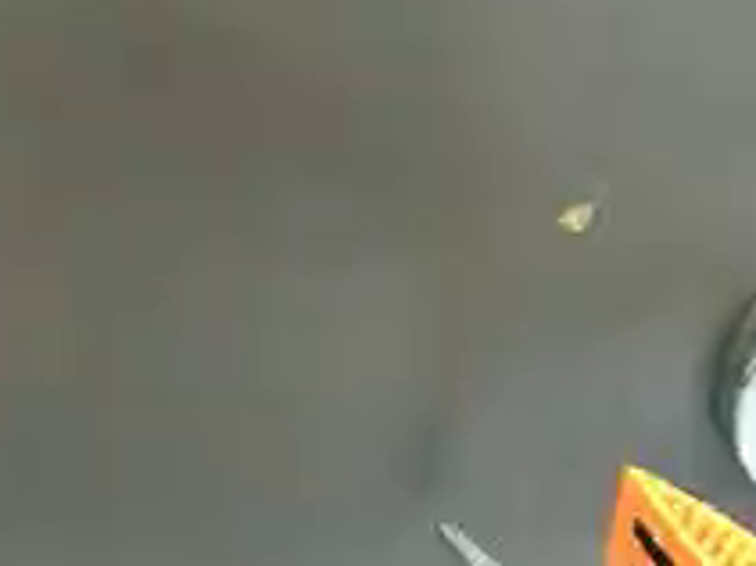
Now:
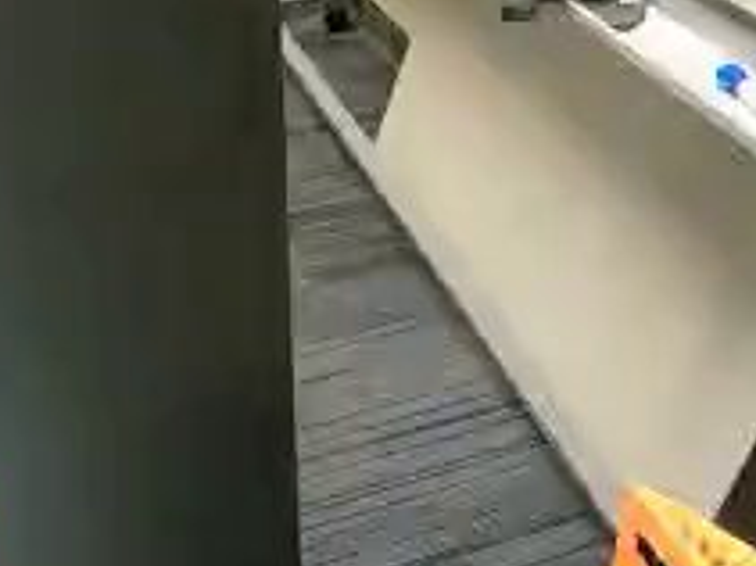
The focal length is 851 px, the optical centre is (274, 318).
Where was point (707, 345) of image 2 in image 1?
out of view
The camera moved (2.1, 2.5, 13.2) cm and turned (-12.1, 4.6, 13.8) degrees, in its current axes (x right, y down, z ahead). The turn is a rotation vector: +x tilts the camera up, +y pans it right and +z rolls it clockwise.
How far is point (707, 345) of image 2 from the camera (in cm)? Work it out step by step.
In image 1: out of view, so can't triangulate
Depth ≈ 96.6 cm
